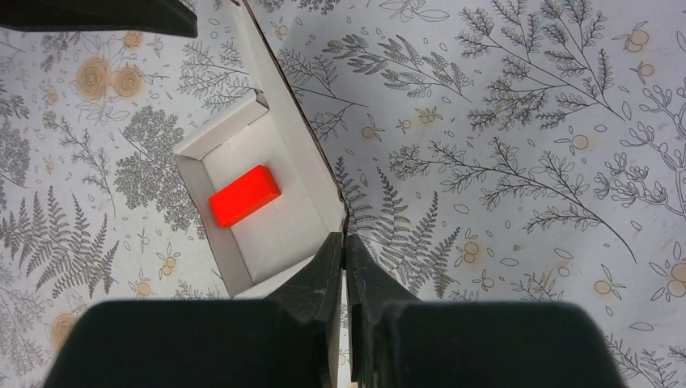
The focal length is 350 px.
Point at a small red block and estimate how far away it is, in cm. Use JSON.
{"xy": [253, 190], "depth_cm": 25.1}
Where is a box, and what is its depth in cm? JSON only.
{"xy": [260, 133], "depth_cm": 26.7}
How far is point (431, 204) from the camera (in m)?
0.239
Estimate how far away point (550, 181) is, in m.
0.220
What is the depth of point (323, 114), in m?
0.260
